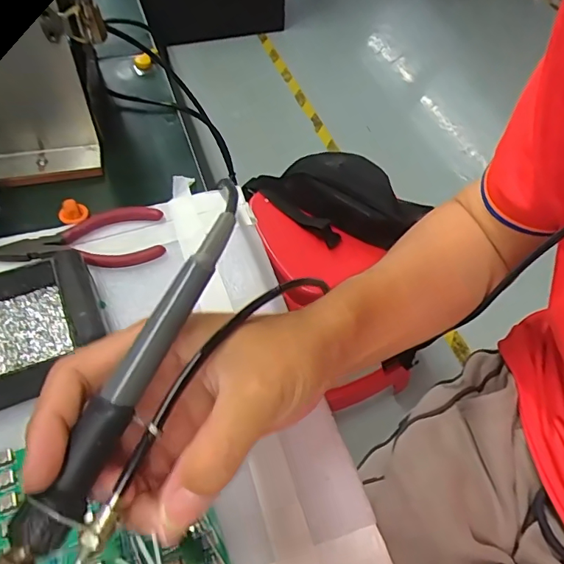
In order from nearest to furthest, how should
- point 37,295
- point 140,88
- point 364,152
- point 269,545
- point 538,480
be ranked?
point 269,545 < point 37,295 < point 538,480 < point 140,88 < point 364,152

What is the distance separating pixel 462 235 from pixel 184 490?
0.886ft

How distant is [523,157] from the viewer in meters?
0.31

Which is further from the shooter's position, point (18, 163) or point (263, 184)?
point (263, 184)

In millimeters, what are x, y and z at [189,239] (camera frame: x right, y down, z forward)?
(-66, -30, 349)

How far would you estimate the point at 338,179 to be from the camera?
79.5 cm

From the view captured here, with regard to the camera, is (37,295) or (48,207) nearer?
(37,295)

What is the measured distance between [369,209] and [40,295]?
53.1 cm

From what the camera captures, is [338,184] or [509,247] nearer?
[509,247]

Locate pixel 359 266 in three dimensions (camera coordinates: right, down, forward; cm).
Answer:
(12.7, -2.6, 80.2)

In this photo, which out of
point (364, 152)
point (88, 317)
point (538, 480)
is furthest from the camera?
point (364, 152)

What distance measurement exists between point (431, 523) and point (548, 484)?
92 mm

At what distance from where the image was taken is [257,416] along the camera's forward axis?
187mm

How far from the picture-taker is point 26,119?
39.0cm

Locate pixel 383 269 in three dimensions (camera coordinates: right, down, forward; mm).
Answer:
(66, -8, 318)

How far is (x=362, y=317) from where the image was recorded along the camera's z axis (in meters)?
0.27

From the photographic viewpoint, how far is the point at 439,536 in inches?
13.34

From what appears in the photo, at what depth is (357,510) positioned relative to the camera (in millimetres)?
248

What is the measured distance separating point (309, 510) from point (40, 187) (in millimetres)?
317

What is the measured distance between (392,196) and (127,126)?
1.446 ft

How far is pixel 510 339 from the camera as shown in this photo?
47.2 centimetres

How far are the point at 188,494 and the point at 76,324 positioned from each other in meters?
0.13

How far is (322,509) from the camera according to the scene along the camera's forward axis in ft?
0.81
